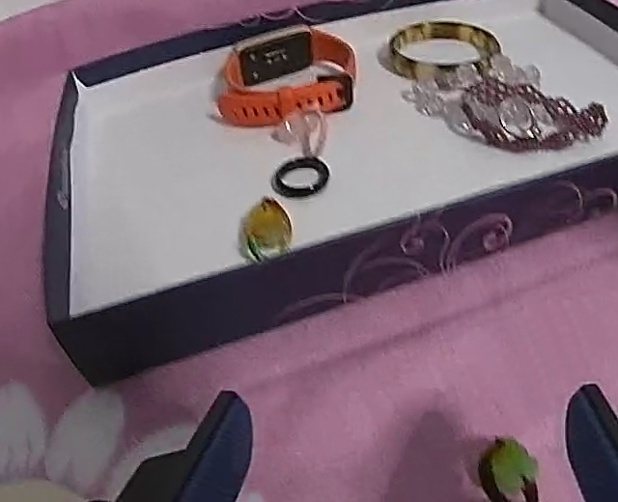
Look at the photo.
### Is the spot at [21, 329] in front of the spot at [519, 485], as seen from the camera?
no

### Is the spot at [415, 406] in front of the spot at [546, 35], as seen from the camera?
yes

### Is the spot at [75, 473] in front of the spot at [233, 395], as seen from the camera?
no

